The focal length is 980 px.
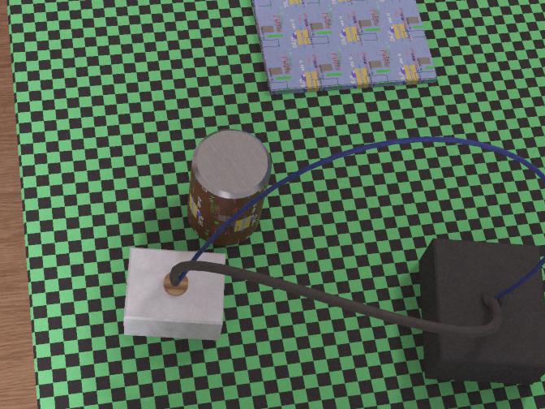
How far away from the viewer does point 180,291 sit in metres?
0.901

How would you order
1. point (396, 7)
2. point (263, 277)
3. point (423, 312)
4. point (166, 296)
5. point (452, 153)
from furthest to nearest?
point (396, 7) > point (452, 153) > point (423, 312) > point (166, 296) > point (263, 277)

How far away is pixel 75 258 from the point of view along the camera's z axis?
0.960 m

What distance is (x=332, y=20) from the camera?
112.1cm

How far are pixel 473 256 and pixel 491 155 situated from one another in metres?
0.169

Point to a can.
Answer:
(227,185)

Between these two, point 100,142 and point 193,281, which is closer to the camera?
point 193,281

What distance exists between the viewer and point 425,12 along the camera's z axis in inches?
45.43

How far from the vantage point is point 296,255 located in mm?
990

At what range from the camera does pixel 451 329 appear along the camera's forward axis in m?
0.824

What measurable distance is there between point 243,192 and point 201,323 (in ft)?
0.412

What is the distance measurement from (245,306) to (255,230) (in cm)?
8.4

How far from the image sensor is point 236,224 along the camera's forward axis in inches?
37.04

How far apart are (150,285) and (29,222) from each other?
155 millimetres

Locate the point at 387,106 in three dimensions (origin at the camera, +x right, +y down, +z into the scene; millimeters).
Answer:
(127, -108, 1087)

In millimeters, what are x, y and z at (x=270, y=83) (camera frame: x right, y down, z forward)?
(-2, -131, 1071)

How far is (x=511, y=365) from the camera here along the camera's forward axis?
905mm
